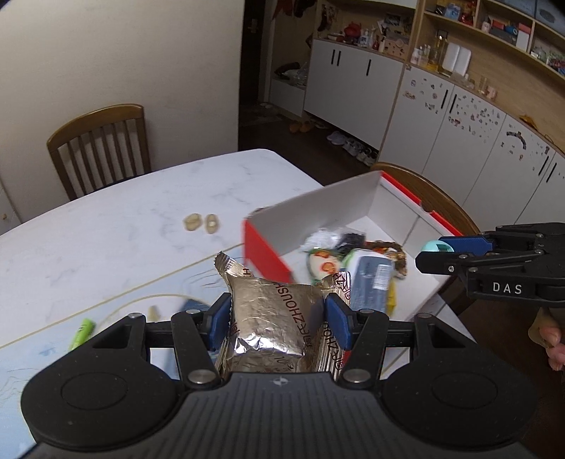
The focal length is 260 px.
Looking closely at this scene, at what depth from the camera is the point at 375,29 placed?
5.749 feet

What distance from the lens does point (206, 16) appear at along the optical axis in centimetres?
84.8

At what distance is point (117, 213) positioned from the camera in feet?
1.496

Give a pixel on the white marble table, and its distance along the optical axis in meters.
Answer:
(105, 219), 0.443 meters

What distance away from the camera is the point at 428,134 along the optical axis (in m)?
1.599

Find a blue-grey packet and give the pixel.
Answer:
(371, 282)

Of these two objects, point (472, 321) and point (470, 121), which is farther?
point (470, 121)

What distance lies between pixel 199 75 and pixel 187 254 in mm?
1041

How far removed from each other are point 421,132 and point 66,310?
2.106m

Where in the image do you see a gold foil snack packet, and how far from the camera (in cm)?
(272, 317), 12.3 cm

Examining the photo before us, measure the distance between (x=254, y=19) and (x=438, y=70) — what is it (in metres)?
2.024

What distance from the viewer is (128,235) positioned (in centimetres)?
42.1

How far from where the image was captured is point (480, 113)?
1.199 meters

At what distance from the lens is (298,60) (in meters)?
2.550

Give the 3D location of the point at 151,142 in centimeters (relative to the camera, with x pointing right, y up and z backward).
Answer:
(-62.7, 45.4, -112.5)

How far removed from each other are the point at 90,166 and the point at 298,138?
6.399 feet

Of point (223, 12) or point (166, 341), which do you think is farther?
point (223, 12)

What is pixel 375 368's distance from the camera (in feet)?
0.205

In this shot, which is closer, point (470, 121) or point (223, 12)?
point (223, 12)

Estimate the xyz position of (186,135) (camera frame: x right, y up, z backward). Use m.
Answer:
(-0.479, 0.510, -1.226)
